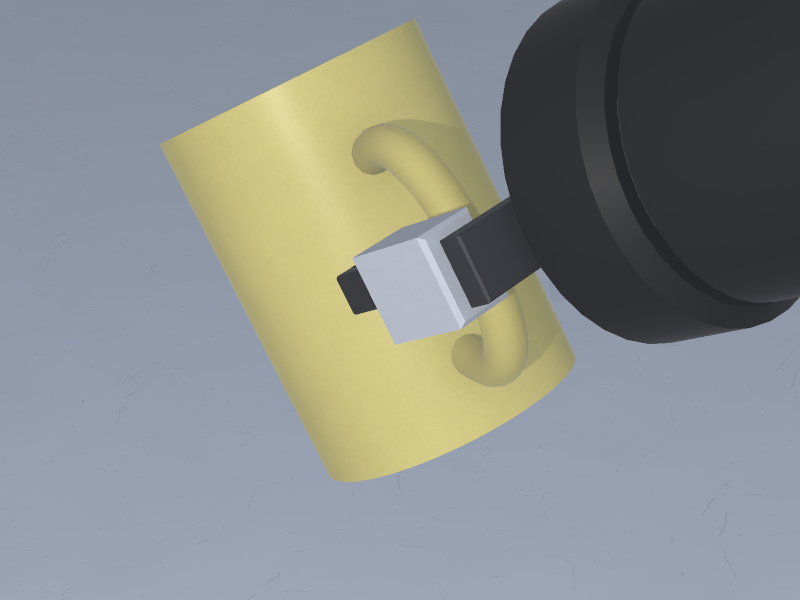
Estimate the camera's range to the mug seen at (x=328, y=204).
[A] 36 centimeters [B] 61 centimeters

[A] 36 centimeters

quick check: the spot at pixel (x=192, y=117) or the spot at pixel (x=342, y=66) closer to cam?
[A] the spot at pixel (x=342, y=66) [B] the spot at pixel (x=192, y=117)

[A] the spot at pixel (x=342, y=66)

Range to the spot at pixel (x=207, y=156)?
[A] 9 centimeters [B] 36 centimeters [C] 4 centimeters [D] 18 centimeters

[B] 36 centimeters

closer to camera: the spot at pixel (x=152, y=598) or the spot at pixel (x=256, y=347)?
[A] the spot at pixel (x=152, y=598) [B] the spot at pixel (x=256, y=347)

[A] the spot at pixel (x=152, y=598)

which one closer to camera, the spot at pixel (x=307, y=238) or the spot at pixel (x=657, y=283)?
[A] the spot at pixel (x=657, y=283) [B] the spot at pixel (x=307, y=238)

[A] the spot at pixel (x=657, y=283)

